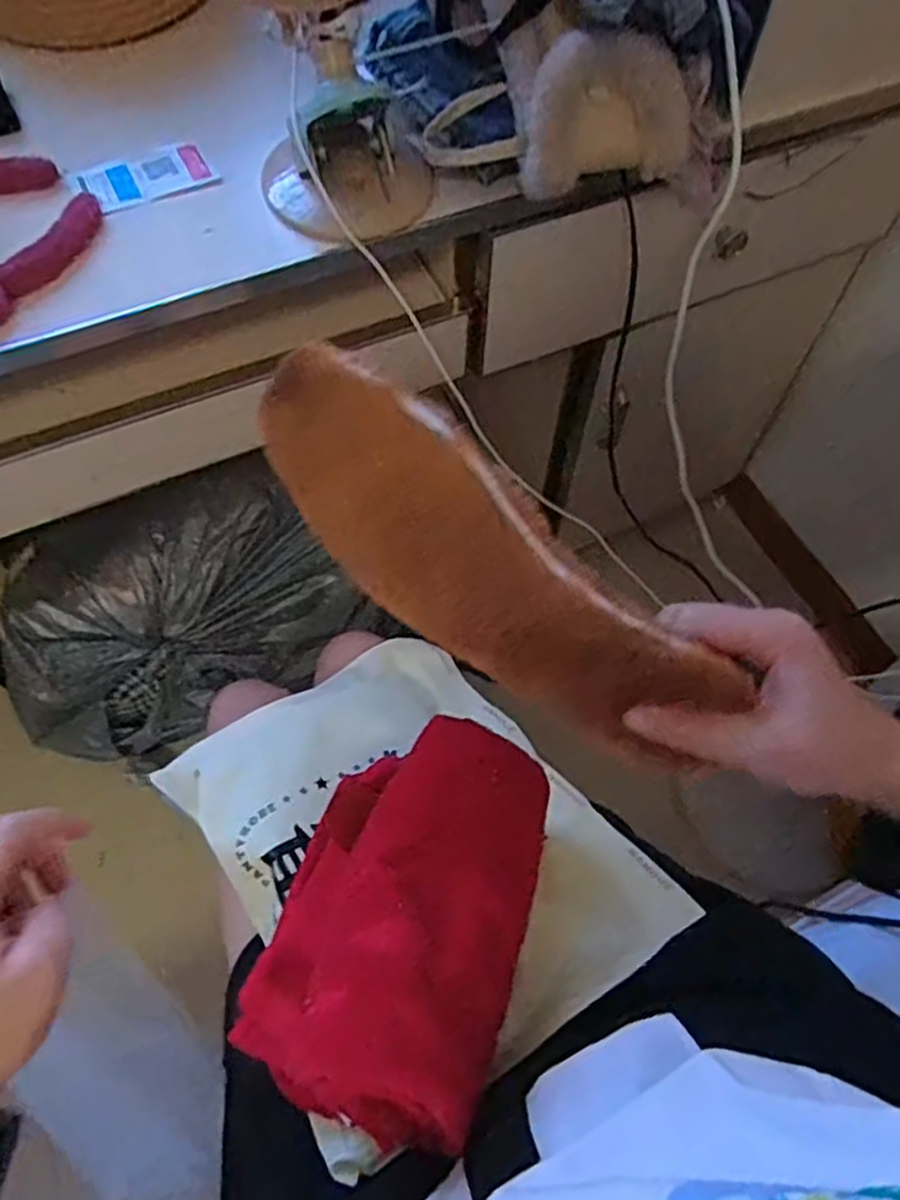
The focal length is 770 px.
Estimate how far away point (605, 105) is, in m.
0.523
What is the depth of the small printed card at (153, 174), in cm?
59.8
